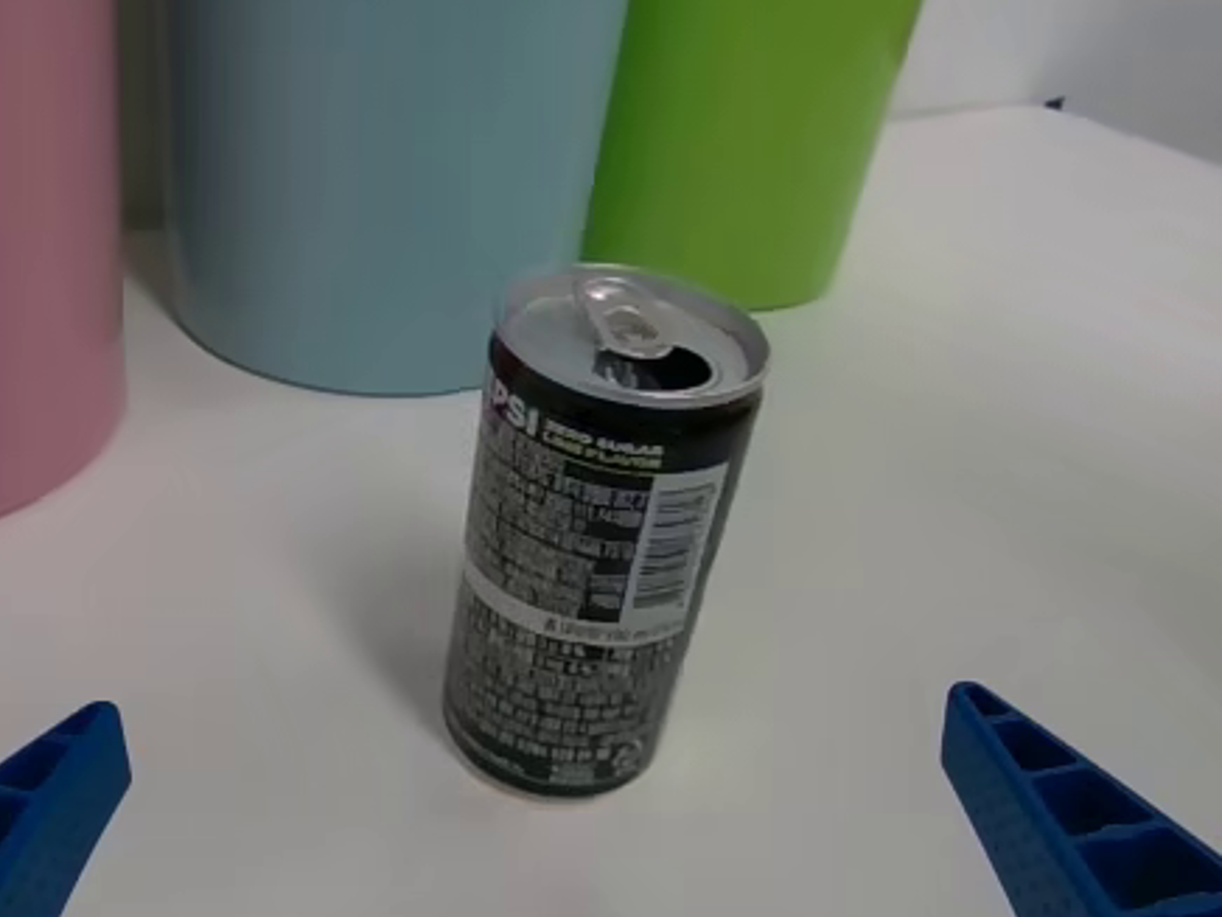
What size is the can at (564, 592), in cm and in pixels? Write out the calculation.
True size: about 11.2 cm
Edges: (512, 784), (651, 275)
Apparent size = sqrt((651 - 512)^2 + (784 - 275)^2) = 528 px
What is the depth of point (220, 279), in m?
0.36
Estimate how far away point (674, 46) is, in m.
0.41
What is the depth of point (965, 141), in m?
0.75
